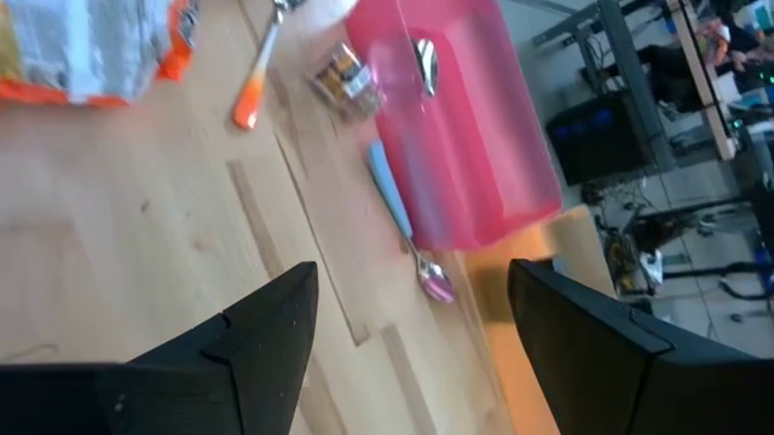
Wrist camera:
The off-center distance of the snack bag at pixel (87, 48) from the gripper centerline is 6 inches to the left.
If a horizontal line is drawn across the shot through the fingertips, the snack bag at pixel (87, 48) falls above it.
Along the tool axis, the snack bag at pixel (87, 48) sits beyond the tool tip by 4 inches.
